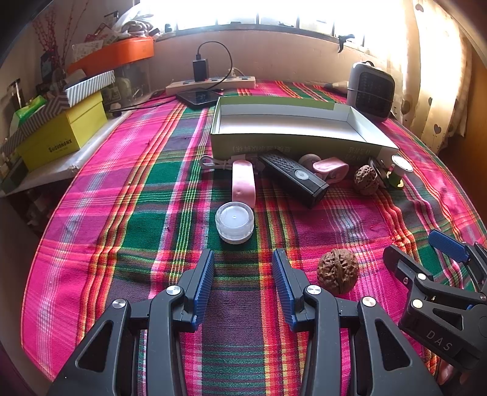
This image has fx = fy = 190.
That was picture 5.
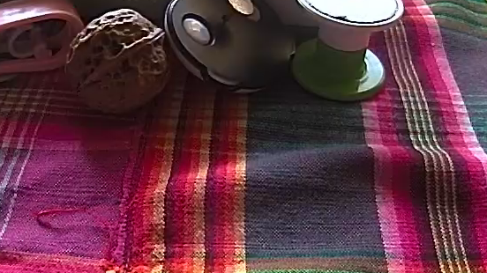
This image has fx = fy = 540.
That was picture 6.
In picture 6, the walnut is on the left.
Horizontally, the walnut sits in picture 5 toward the right.
